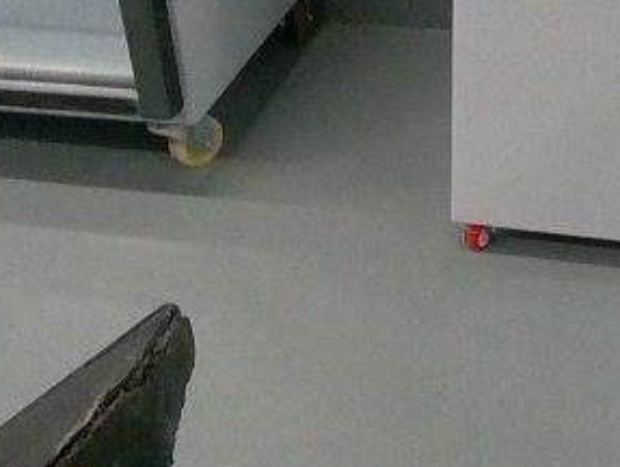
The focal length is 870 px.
Q: What depth does the camera see the spot at pixel (184, 137) at?
A: 41.8 inches
B: 27.6 inches
C: 63.3 inches
D: 95.8 inches
A: A: 41.8 inches
Q: In this photo, does the spot at pixel (137, 394) lie less than 8 inches from the point the shot was taken from?
A: Yes
B: No
A: A: Yes
Q: How far away from the viewer does the spot at pixel (128, 439) sit?
A: 3.5 inches
B: 2.0 inches
A: A: 3.5 inches
Q: When you look at this photo, can you tell me which of the two, the spot at pixel (173, 394) or the spot at pixel (515, 288), is positioned farther away from the camera that took it?
A: the spot at pixel (173, 394)
B: the spot at pixel (515, 288)
A: B: the spot at pixel (515, 288)
Q: What's the 3D distance the spot at pixel (515, 288) to the spot at pixel (467, 63)?
A: 36.7 inches
B: 14.8 inches
C: 9.4 inches
D: 23.3 inches
A: C: 9.4 inches
Q: how about the spot at pixel (493, 264), is it farther than 25 inches from the camera
A: Yes
B: No
A: A: Yes
Q: How far from the camera would you say the spot at pixel (467, 63) is?
A: 53.4 inches
B: 30.5 inches
C: 93.5 inches
D: 17.4 inches
A: B: 30.5 inches
